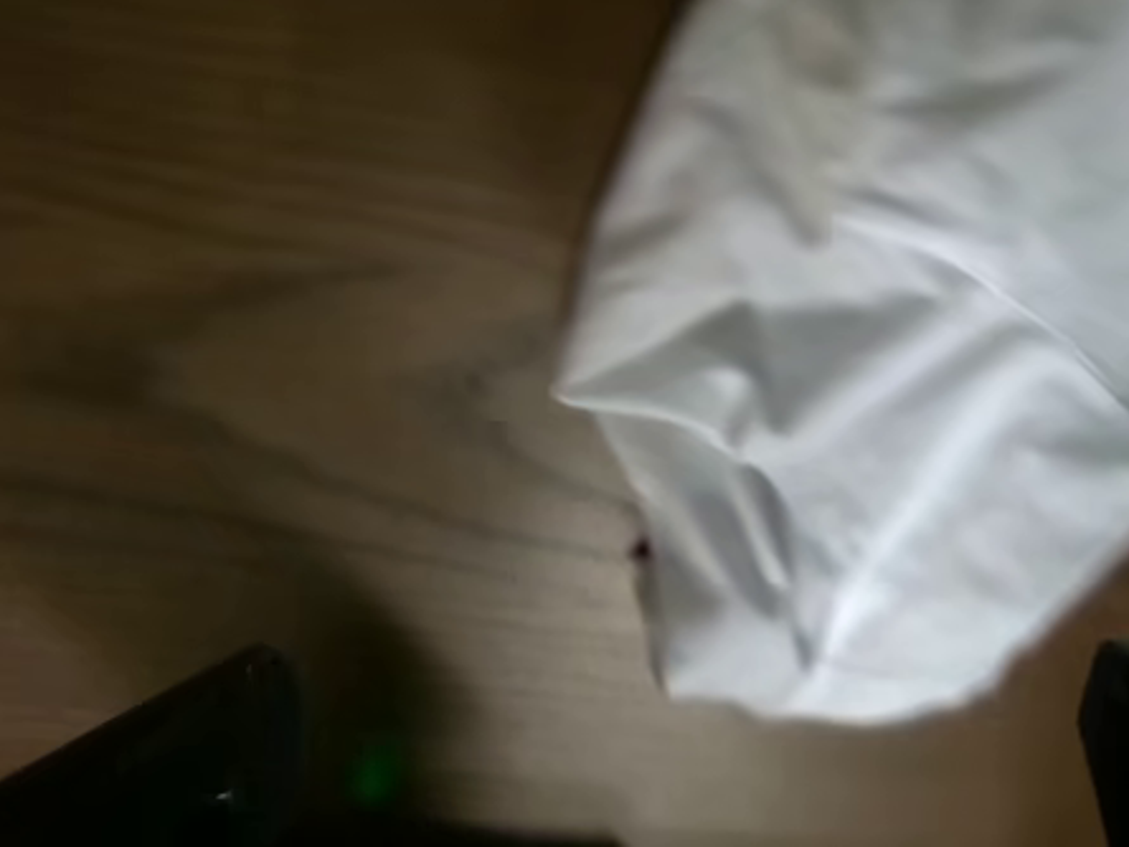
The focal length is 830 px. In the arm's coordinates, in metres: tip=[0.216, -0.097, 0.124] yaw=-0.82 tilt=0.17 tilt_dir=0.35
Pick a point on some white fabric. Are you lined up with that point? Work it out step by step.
White fabric: pixel (1038, 242)
Where the gripper would land: (640, 368)
Error right in the picture ≈ 0.106 m
Error up in the picture ≈ 0.035 m
Picture right, in the arm's axes = (cos(yaw), sin(yaw)) = (cos(-0.82), sin(-0.82)) = (0.682, -0.731)
Picture up, in the arm's axes = (-sin(yaw), cos(yaw)) = (0.731, 0.682)
Move = error right × picture right + error up × picture up = 0.106 × (0.682, -0.731) + 0.035 × (0.731, 0.682) = (0.098, -0.054) m
Goal = tip + move = (0.216, -0.097) + (0.098, -0.054) = (0.314, -0.151) m
Distance to move = √(0.098² + (-0.054)²) = 0.112 m
Lined up (within 0.02 m)? 0.112 ≥ 0.02, so no
